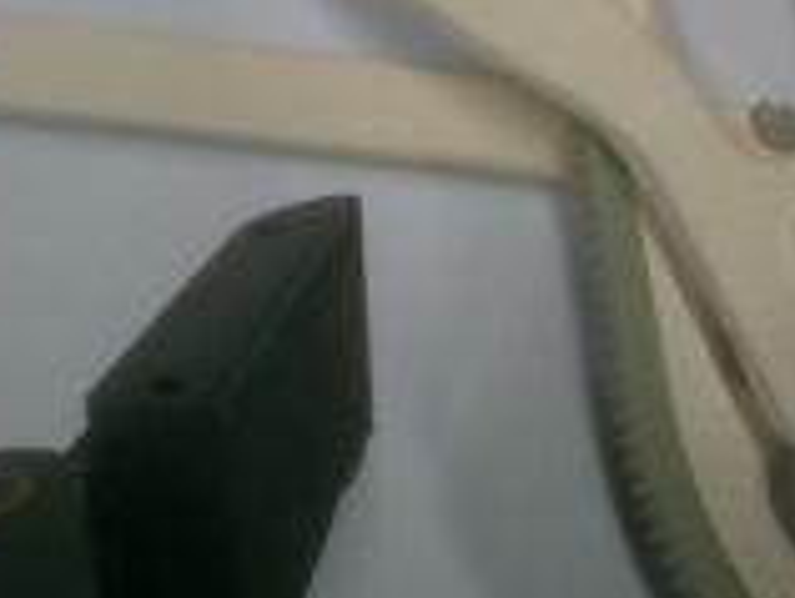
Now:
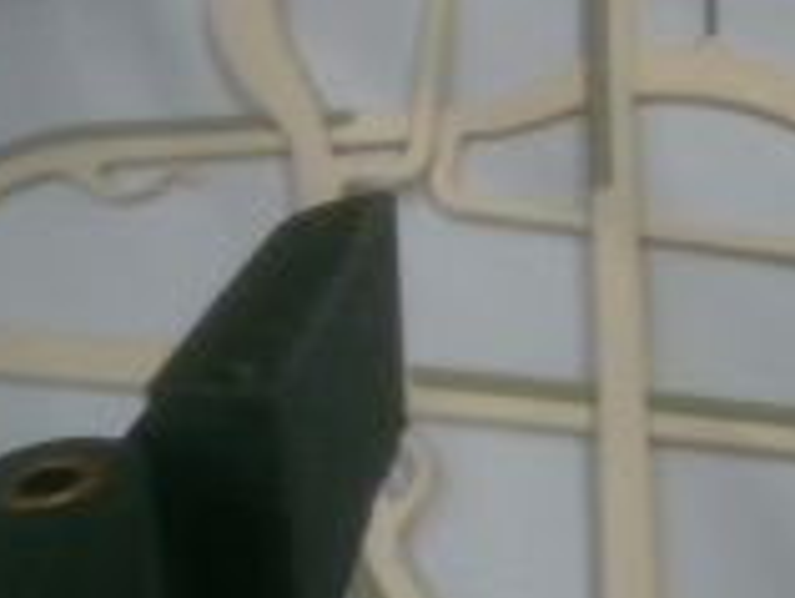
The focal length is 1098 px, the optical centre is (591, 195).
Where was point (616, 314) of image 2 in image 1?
out of view
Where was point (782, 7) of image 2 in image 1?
out of view
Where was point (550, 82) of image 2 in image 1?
out of view
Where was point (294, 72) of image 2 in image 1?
out of view
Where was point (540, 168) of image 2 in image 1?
out of view
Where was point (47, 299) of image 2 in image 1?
out of view
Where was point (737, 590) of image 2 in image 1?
out of view
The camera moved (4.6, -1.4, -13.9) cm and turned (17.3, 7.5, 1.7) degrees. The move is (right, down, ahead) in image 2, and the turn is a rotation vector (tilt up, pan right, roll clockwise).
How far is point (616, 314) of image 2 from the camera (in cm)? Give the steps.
Same point in image 1: out of view, so can't triangulate
Depth by eye ≈ 28.1 cm
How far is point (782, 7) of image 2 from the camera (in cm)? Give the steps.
Same point in image 1: out of view, so can't triangulate
Depth by eye ≈ 35.5 cm
